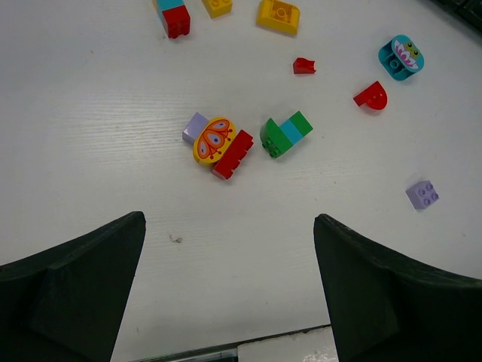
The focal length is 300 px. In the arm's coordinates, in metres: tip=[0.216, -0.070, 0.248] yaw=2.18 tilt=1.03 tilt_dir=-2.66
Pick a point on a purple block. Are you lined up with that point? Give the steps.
Purple block: pixel (422, 195)
Spot straight below the gripper: (196, 222)
Error right in the picture ≈ 0.325 m
Error up in the picture ≈ 0.039 m
Picture right, in the arm's axes = (cos(yaw), sin(yaw)) = (cos(2.18), sin(2.18)) = (-0.572, 0.820)
Picture up, in the arm's axes = (-sin(yaw), cos(yaw)) = (-0.820, -0.572)
Move = error right * picture right + error up * picture up = 0.325 * (-0.572, 0.820) + 0.039 * (-0.820, -0.572) = (-0.218, 0.244) m
Goal = tip + move = (0.216, -0.070) + (-0.218, 0.244) = (-0.002, 0.174) m
Distance to move = sqrt((-0.218)^2 + 0.244^2) = 0.327 m
Lined up (within 0.02 m)? 0.327 >= 0.02, so no
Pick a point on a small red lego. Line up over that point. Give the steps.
Small red lego: pixel (228, 164)
Spot straight below the gripper: (196, 222)
Error right in the picture ≈ 0.036 m
Error up in the picture ≈ 0.071 m
Picture right, in the arm's axes = (cos(yaw), sin(yaw)) = (cos(2.18), sin(2.18)) = (-0.572, 0.820)
Picture up, in the arm's axes = (-sin(yaw), cos(yaw)) = (-0.820, -0.572)
Move = error right * picture right + error up * picture up = 0.036 * (-0.572, 0.820) + 0.071 * (-0.820, -0.572) = (-0.079, -0.011) m
Goal = tip + move = (0.216, -0.070) + (-0.079, -0.011) = (0.137, -0.081) m
Distance to move = sqrt((-0.079)^2 + (-0.011)^2) = 0.080 m
Already lined up (within 0.02 m)? 0.080 >= 0.02, so no
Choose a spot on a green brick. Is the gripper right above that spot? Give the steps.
Green brick: pixel (298, 120)
Spot straight below the gripper: (196, 222)
Error right in the picture ≈ 0.128 m
Error up in the picture ≈ 0.133 m
Picture right, in the arm's axes = (cos(yaw), sin(yaw)) = (cos(2.18), sin(2.18)) = (-0.572, 0.820)
Picture up, in the arm's axes = (-sin(yaw), cos(yaw)) = (-0.820, -0.572)
Move = error right * picture right + error up * picture up = 0.128 * (-0.572, 0.820) + 0.133 * (-0.820, -0.572) = (-0.182, 0.029) m
Goal = tip + move = (0.216, -0.070) + (-0.182, 0.029) = (0.034, -0.041) m
Distance to move = sqrt((-0.182)^2 + 0.029^2) = 0.184 m
Lined up (within 0.02 m)? 0.184 >= 0.02, so no
